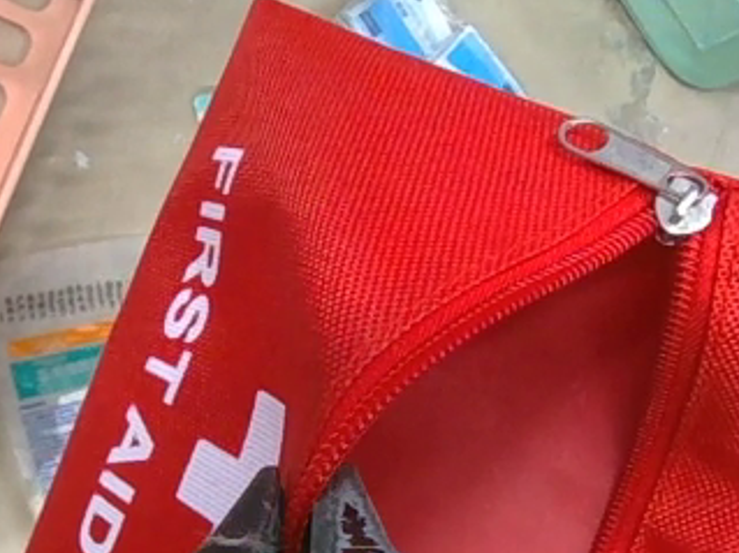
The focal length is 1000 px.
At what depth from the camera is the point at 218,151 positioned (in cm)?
19.0

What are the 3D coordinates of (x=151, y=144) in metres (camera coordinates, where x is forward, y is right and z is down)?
(0.382, -0.083, -0.050)

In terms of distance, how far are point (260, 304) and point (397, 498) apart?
4.5cm

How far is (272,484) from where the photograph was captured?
0.14m

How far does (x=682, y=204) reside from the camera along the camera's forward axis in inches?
6.09

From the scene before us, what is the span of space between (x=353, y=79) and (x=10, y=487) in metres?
0.23

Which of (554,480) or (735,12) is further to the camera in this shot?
(735,12)

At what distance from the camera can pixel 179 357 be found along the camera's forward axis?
0.18m

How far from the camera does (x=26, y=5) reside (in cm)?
36.7

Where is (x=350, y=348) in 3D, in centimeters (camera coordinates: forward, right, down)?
(13.5, -0.3, 1.0)

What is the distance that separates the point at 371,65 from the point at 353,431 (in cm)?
8.5

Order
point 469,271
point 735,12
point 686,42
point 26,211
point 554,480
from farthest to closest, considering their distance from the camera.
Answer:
point 686,42 → point 735,12 → point 26,211 → point 554,480 → point 469,271

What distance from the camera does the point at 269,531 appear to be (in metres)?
0.12

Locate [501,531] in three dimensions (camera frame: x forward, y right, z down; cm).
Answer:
(18.4, 2.5, 4.8)

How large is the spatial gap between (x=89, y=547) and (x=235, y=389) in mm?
48

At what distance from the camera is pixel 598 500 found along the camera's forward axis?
0.598ft

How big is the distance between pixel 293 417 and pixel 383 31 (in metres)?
0.30

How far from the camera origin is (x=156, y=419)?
0.18 m

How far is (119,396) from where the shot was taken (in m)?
0.19

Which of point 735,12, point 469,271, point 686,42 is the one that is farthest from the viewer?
point 686,42

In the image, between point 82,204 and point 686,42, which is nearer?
point 82,204

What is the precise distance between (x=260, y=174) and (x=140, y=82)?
0.23 m
